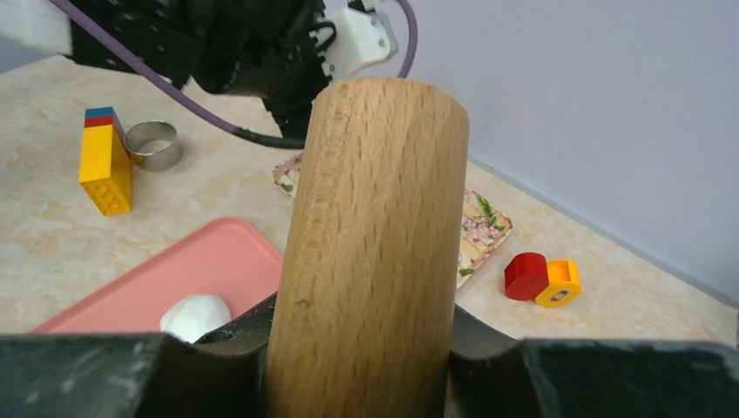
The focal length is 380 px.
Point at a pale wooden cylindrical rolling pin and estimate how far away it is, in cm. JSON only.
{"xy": [360, 339], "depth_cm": 5.3}
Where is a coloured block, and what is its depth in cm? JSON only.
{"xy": [563, 289], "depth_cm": 43.6}
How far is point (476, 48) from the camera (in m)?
0.54
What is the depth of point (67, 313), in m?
0.39
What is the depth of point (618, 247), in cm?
54.7
